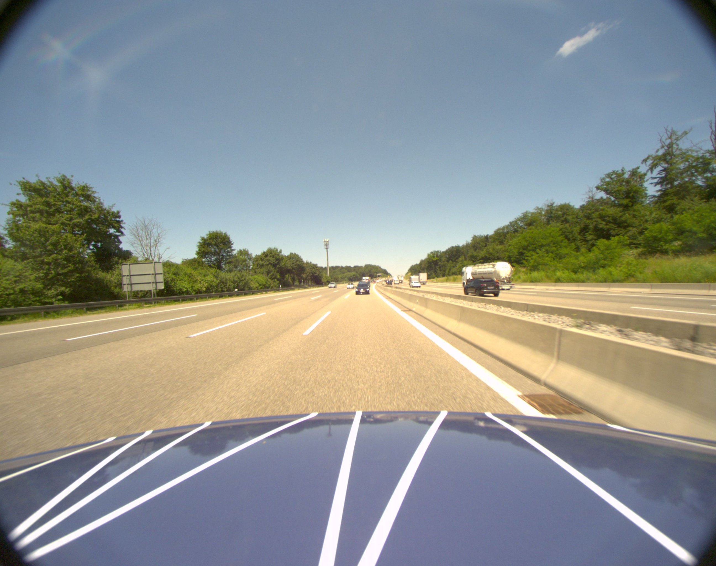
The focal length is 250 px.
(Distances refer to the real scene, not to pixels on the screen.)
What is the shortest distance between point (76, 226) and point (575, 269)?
2234 inches

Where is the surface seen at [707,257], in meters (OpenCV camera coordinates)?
(31.78, -2.55, 22.96)

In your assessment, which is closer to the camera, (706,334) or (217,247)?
(706,334)

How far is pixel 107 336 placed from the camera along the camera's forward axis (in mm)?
8874

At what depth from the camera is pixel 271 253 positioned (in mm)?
65071

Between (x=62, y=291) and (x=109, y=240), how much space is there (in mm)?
10195

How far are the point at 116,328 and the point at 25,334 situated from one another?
2.85 meters

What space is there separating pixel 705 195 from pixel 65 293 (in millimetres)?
86473

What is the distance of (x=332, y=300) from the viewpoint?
2300 centimetres

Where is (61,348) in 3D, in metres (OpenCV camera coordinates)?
(-8.50, 1.79, 7.17)

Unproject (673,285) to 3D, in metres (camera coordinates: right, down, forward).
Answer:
(24.36, -0.03, 19.52)

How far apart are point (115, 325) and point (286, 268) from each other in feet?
209

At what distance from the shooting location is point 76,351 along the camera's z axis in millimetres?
6804

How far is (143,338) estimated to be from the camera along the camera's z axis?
8.28m

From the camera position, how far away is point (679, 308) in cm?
1202

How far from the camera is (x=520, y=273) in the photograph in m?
31.1

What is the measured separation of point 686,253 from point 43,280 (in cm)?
6185

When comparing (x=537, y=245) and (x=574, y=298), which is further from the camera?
(x=537, y=245)

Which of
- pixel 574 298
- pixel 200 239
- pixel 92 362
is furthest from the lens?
pixel 200 239

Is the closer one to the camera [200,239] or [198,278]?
[198,278]

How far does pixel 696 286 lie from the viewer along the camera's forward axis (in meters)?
18.1

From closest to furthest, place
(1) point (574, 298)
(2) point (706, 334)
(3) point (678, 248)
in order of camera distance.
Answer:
(2) point (706, 334), (1) point (574, 298), (3) point (678, 248)

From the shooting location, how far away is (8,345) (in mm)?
7796
